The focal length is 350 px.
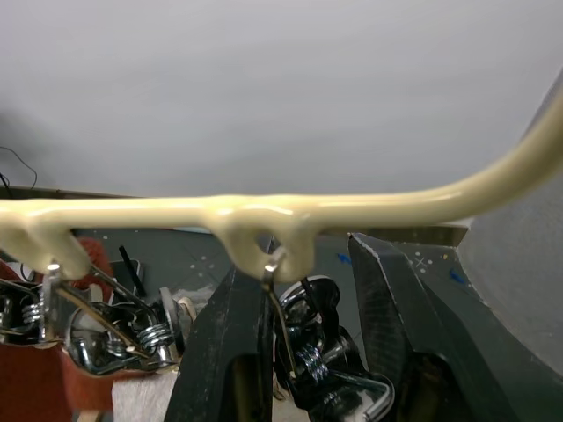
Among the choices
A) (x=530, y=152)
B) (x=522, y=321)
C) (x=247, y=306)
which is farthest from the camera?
(x=522, y=321)

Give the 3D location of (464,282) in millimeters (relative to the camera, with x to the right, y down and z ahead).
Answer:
(507, 195, 957)

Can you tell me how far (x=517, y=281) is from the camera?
80.8 centimetres

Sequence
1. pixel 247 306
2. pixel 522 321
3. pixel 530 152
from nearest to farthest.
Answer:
1. pixel 530 152
2. pixel 247 306
3. pixel 522 321

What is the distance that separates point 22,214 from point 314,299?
6.8 centimetres

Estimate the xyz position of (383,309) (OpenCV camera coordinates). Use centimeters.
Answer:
(2.1, 2.1, 7.3)

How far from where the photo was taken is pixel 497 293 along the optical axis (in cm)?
87.3

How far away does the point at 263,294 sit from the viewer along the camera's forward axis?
0.072 m

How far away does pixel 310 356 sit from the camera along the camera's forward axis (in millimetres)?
85

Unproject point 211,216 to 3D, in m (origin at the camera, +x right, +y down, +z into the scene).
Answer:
(-0.013, 0.001, 0.065)

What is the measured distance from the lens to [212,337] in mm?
64

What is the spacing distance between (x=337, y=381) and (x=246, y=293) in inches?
1.15

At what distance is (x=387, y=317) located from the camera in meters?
0.070

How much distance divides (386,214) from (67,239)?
0.063m

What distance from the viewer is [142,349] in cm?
10.6

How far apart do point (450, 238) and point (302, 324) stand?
1053mm

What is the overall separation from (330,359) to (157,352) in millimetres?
54

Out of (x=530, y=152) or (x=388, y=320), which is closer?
(x=530, y=152)

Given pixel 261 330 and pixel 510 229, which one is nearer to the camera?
pixel 261 330

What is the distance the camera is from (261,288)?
0.073 metres

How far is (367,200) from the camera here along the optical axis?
2.39 inches
